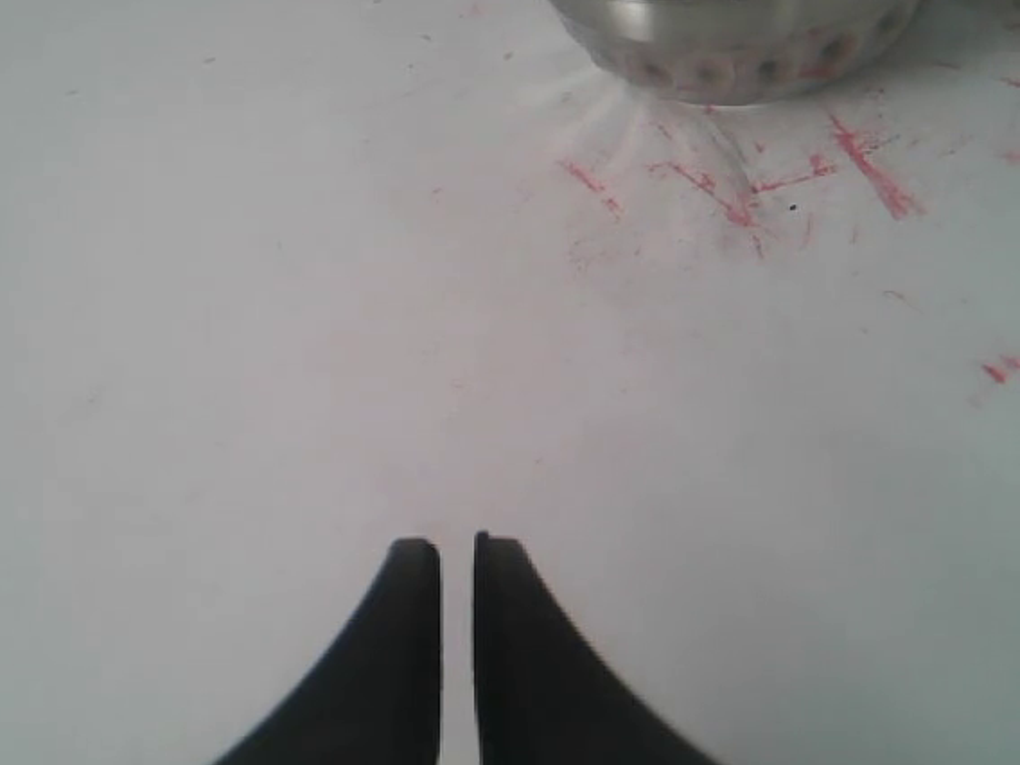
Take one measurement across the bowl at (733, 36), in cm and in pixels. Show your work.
Real size ≈ 11.9 cm
Edges: (577, 41), (895, 41)
Size in pixels = 895 - 577 = 318 px
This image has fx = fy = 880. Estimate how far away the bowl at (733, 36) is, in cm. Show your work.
Depth = focal length * real size / size in pixels = 880 * 11.9 / 318 = 32.9 cm
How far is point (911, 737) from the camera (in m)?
0.236
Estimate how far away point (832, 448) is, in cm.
28.7
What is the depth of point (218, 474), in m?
0.347
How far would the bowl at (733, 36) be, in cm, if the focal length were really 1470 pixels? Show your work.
Depth = focal length * real size / size in pixels = 1470 * 11.9 / 318 = 55.0 cm
